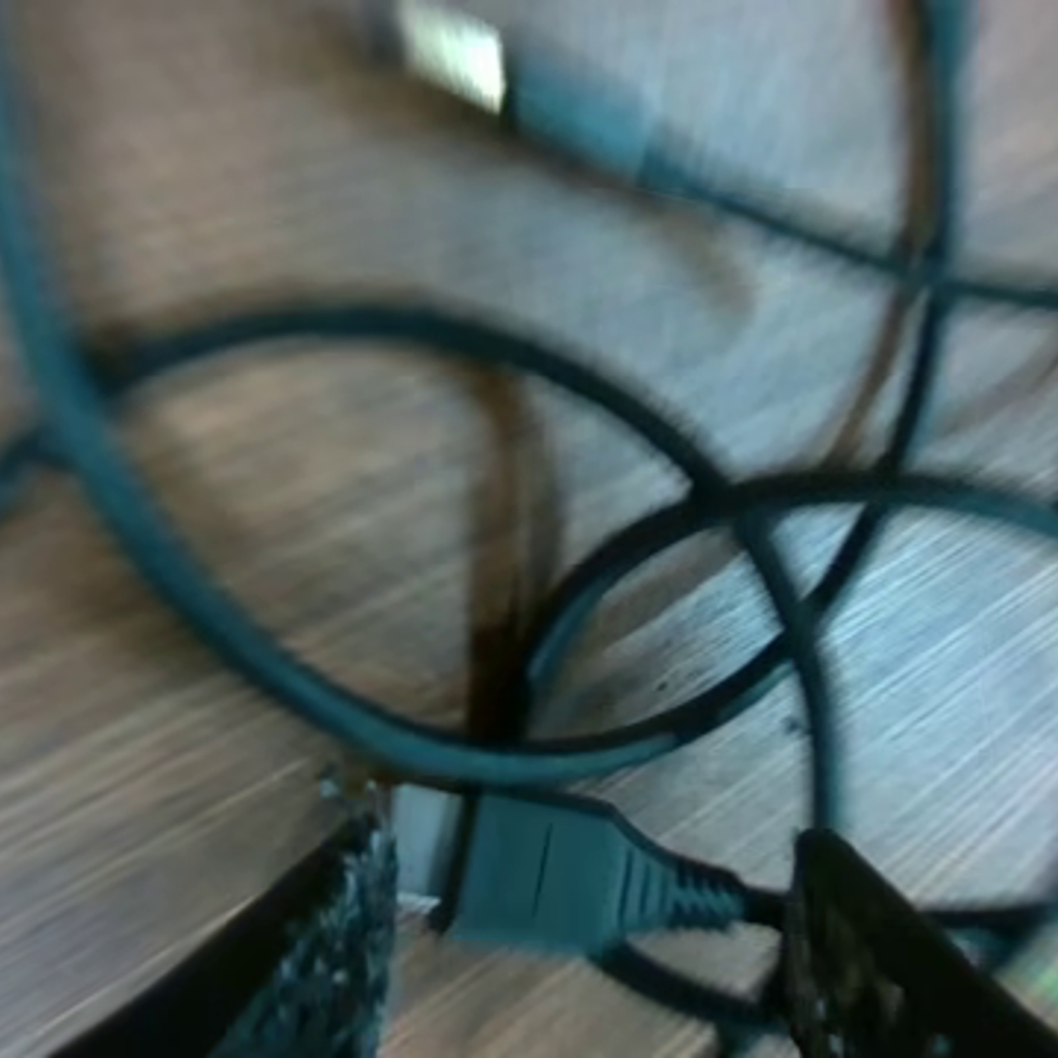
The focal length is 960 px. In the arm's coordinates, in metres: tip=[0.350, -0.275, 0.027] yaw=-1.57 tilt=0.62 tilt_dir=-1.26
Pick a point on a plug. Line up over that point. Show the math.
Plug: pixel (539, 868)
Spot straight below the gripper: (434, 721)
Gap right in the picture ≈ 0.012 m
Gap up in the picture ≈ -0.023 m
Picture right, in the arm's axes = (cos(yaw), sin(yaw)) = (cos(-1.57), sin(-1.57)) = (0.001, -1.000)
Picture up, in the arm's axes = (-sin(yaw), cos(yaw)) = (1.000, 0.001)
Move = gap right * picture right + gap up * picture up = 0.012 * (0.001, -1.000) + (-0.023) * (1.000, 0.001) = (-0.023, -0.012) m
New position = tip + move = (0.350, -0.275) + (-0.023, -0.012) = (0.327, -0.287) m
Length of the move = sqrt((-0.023)^2 + (-0.012)^2) = 0.026 m
Lined up before moving (within 0.02 m)? 0.026 >= 0.02, so no
